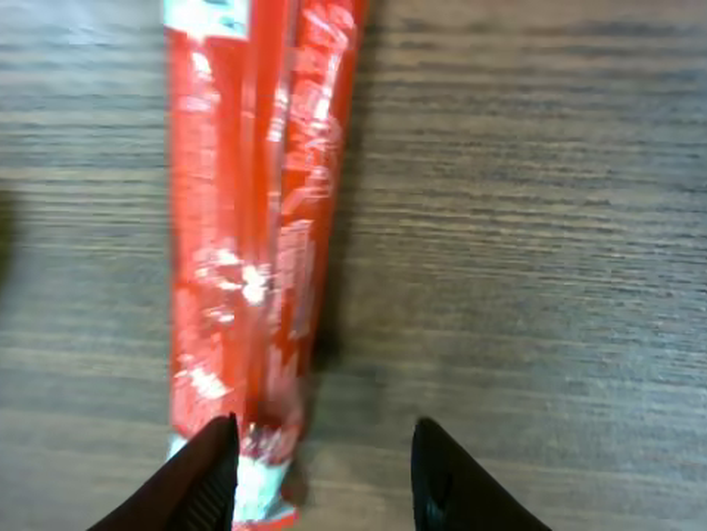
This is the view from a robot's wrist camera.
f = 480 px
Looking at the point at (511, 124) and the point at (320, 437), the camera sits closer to the point at (511, 124).
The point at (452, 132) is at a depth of 83 millimetres.
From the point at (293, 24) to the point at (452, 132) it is 32 millimetres.
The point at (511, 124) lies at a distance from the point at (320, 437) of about 80 millimetres.
